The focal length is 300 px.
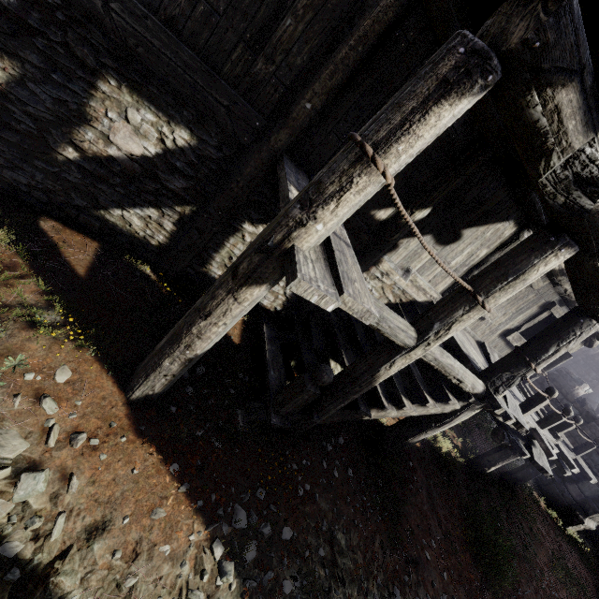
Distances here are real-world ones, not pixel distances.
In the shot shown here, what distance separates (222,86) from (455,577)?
865 cm

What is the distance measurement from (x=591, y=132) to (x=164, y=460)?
493cm

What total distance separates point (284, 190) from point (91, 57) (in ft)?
8.09

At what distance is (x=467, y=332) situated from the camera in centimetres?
772

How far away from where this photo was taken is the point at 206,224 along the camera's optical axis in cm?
453

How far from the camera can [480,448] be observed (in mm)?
10305

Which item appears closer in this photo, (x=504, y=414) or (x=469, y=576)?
(x=504, y=414)

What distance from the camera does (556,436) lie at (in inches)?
304

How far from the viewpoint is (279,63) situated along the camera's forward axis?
3527 mm

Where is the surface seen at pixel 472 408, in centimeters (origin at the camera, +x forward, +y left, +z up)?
(510, -294, -186)

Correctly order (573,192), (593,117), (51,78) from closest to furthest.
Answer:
(593,117) → (573,192) → (51,78)

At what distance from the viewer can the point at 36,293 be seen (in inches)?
136

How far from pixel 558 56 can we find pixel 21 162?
17.7ft

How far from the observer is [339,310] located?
20.6ft

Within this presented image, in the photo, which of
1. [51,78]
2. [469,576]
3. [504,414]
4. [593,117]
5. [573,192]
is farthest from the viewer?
[469,576]

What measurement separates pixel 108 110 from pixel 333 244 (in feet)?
10.2

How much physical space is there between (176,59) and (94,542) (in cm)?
477

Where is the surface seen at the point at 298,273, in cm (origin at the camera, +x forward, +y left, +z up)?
(224, 1, 19)

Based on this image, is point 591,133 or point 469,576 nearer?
point 591,133

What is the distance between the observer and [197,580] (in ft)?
9.43

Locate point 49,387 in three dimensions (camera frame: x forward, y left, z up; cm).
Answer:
(301, 251, -89)

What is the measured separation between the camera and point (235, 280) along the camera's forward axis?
8.86ft

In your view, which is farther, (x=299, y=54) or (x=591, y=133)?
(x=299, y=54)
